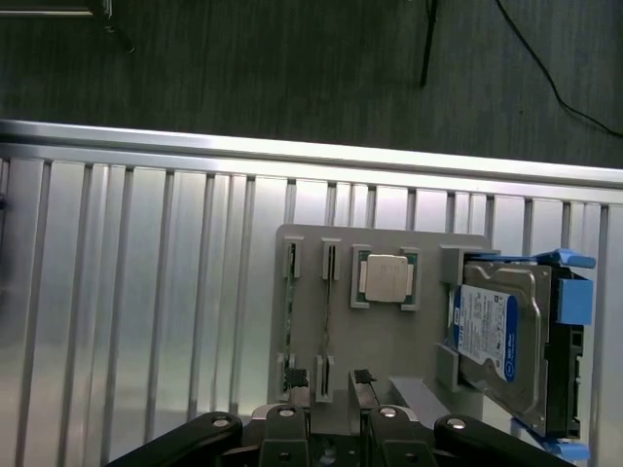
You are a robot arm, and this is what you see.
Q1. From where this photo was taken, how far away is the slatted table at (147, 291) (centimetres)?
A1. 36.7

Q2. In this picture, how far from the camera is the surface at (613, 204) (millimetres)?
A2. 389

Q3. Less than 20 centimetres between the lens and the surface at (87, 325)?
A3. No.

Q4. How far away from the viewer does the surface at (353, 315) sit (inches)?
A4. 14.4

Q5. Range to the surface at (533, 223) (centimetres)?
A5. 38.4

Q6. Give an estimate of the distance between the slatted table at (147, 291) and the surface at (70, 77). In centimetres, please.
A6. 116.2

